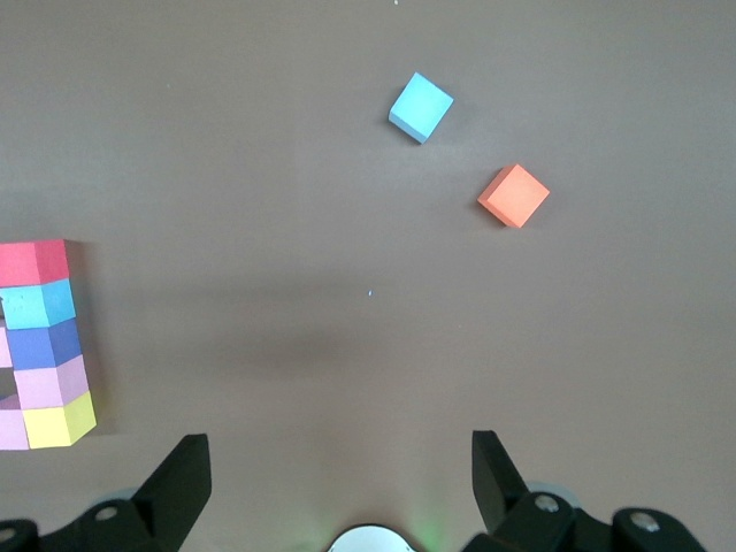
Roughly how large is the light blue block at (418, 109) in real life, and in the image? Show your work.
Real size ≈ 6.8 cm
Endpoints: (404, 130), (435, 85)
Size in the image = √((435 - 404)² + (130 - 85)²) = 55 px
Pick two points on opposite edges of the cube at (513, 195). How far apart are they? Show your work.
Real size ≈ 6.8 cm
Endpoints: (497, 216), (530, 175)
Size in the image = √((530 - 497)² + (216 - 175)²) = 53 px
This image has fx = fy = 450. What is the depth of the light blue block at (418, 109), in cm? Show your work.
Distance = focal length · real size / size in the image = 450 · 6.8 / 55 = 55.6 cm
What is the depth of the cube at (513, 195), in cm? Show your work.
Distance = focal length · real size / size in the image = 450 · 6.8 / 53 = 57.7 cm
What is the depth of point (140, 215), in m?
0.65
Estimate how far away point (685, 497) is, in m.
0.72
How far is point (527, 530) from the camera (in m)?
0.10
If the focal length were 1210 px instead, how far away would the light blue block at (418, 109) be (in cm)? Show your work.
Distance = focal length · real size / size in the image = 1210 · 6.8 / 55 = 149.6 cm
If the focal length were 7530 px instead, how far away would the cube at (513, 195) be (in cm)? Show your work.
Distance = focal length · real size / size in the image = 7530 · 6.8 / 53 = 966.1 cm
